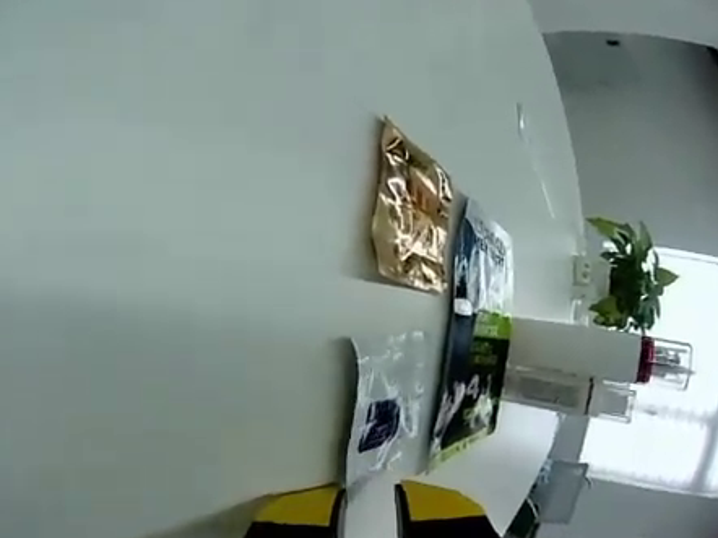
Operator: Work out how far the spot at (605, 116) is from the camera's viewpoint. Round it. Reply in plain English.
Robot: 2.03 meters.
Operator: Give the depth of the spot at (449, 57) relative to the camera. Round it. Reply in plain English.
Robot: I'd estimate 0.19 meters.
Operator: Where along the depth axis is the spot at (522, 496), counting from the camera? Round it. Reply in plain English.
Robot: 0.56 meters.
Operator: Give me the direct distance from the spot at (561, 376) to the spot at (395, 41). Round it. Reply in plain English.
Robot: About 0.25 meters apart.
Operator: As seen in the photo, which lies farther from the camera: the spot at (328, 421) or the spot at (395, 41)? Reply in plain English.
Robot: The spot at (395, 41) is the farther one.
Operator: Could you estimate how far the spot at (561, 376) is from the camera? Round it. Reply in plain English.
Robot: Approximately 0.22 meters.
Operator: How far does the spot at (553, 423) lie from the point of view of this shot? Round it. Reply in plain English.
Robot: 0.85 meters from the camera.
